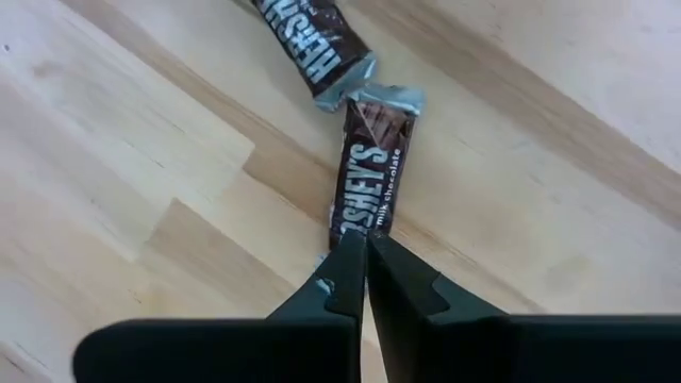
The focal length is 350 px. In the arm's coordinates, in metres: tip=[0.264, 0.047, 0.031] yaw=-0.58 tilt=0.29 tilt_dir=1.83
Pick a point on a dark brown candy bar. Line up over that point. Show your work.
Dark brown candy bar: at (367, 176)
Going straight down, the gripper lands at: (382, 224)
Gap right in the image ≈ -0.006 m
Gap up in the image ≈ 0.020 m
Image right, in the arm's axes = (cos(yaw), sin(yaw)) = (cos(-0.58), sin(-0.58)) = (0.836, -0.548)
Image up, in the arm's axes = (-sin(yaw), cos(yaw)) = (0.548, 0.836)
Move = gap right × image right + gap up × image up = -0.006 × (0.836, -0.548) + 0.020 × (0.548, 0.836) = (0.006, 0.020) m
Target = tip + move = (0.264, 0.047) + (0.006, 0.020) = (0.270, 0.067) m
Distance to move = √(0.006² + 0.020²) = 0.021 m
Lined up to begin with (within 0.02 m)? 0.021 ≥ 0.02, so no
